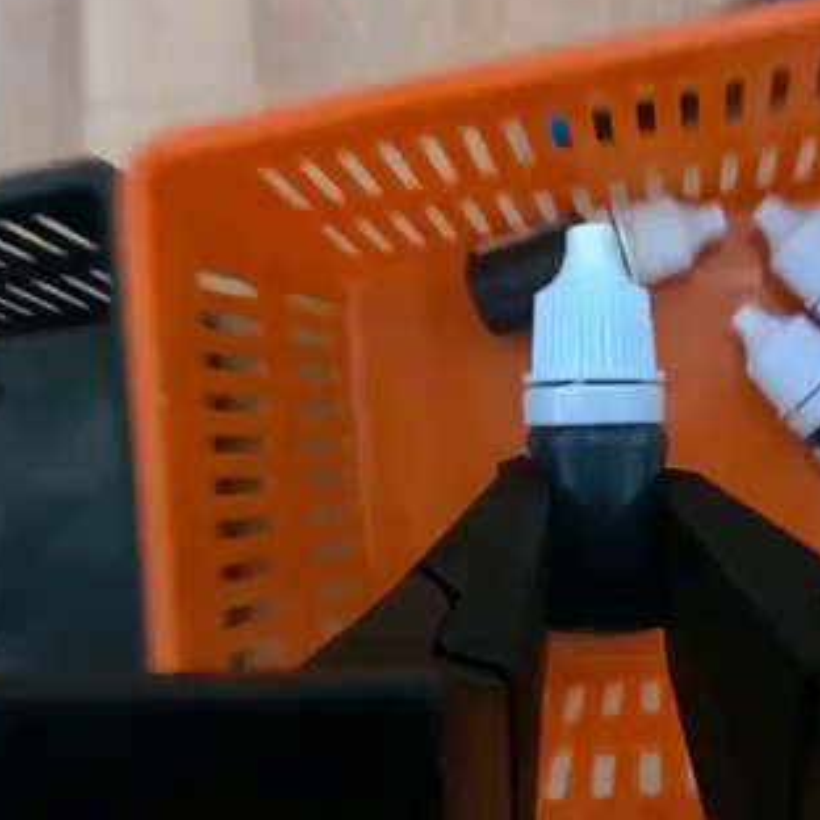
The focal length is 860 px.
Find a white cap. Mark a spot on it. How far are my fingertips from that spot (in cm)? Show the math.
Where the fingertips would meet: pixel (598, 501), depth ~ 10.9 cm
White cap: pixel (595, 377), depth ~ 9.9 cm
Forward = object depth - fingertip depth = 9.9 - 10.9 = -1.0 cm
Right of the fingertips ~ -0.1 cm
Down from the fingertips ~ -1.6 cm
Distance = sqrt(forward**2 + right**2 + down**2) = sqrt((-1.0)**2 + (-0.1)**2 + (-1.6)**2) = 1.9 cm
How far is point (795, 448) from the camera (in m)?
0.165
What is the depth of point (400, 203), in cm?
15.8
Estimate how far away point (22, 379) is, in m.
0.201
